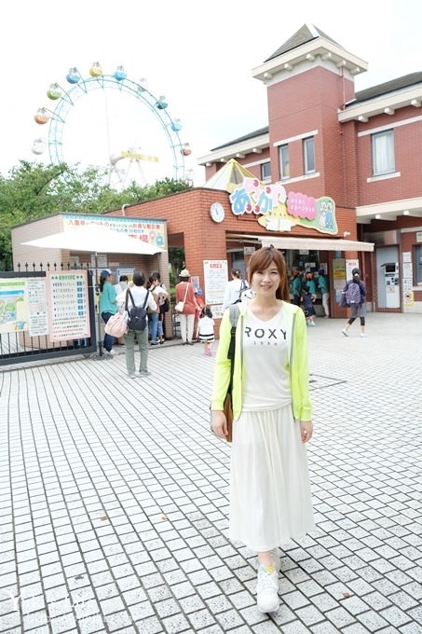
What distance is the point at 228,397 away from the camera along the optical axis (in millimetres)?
2721

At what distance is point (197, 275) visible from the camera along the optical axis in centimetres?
1256

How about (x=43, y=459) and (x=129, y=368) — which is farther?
(x=129, y=368)

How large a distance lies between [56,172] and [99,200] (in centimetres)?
330

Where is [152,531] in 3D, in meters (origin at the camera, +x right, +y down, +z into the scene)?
(-0.40, 1.46, 3.31)

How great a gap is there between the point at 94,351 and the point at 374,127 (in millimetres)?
14091

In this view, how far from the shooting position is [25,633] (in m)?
2.40

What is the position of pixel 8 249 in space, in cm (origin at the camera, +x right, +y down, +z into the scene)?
(-817, -273, 1970)

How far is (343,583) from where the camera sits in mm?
2676

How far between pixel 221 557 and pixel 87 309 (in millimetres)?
7999

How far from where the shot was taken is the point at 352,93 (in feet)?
66.8

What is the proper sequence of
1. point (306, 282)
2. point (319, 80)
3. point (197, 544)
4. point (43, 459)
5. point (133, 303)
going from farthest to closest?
point (319, 80), point (306, 282), point (133, 303), point (43, 459), point (197, 544)

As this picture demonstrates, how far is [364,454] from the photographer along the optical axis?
4.57 meters

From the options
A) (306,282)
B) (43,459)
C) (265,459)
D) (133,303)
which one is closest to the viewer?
(265,459)

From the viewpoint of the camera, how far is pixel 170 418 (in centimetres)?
605

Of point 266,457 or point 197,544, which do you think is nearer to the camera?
point 266,457

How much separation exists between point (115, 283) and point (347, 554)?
406 inches

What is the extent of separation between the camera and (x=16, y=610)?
2578 mm

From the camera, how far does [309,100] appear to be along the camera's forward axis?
1919 centimetres

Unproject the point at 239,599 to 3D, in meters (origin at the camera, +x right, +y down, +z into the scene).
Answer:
(0.15, 1.49, 2.58)

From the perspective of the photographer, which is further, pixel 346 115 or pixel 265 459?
pixel 346 115

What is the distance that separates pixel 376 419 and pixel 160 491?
291 centimetres

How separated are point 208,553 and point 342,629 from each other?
94 centimetres
